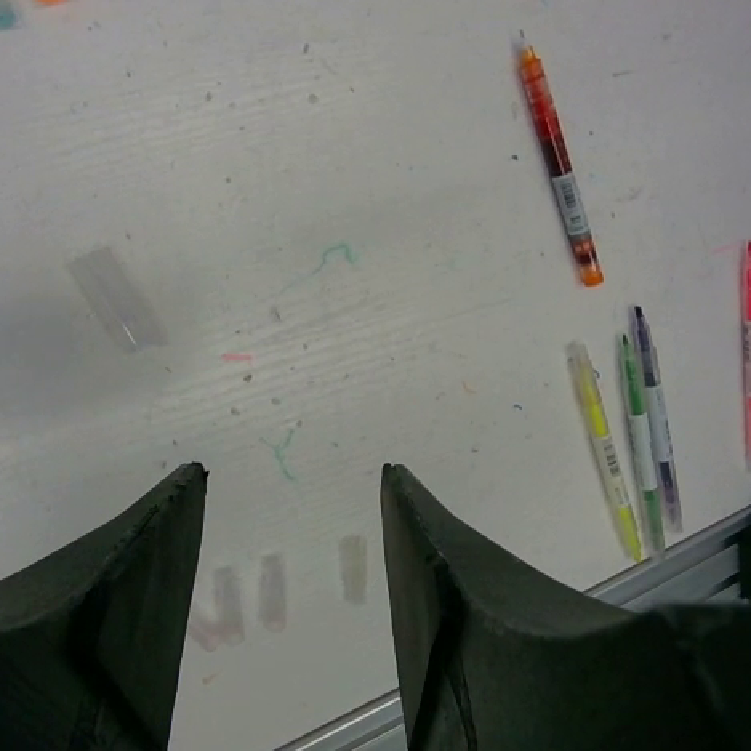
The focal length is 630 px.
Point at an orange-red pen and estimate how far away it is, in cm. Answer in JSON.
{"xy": [556, 160], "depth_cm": 28.7}
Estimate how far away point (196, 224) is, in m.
0.244
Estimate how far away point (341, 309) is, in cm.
27.3
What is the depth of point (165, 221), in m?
0.240
